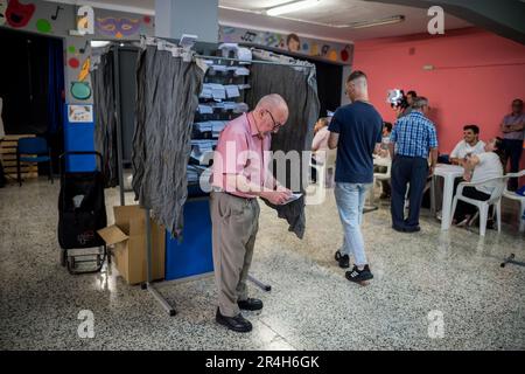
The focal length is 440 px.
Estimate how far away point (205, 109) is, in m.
3.20
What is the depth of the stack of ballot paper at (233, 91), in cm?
331.8
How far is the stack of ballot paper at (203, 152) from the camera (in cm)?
326.8
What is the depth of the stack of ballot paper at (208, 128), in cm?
328.3
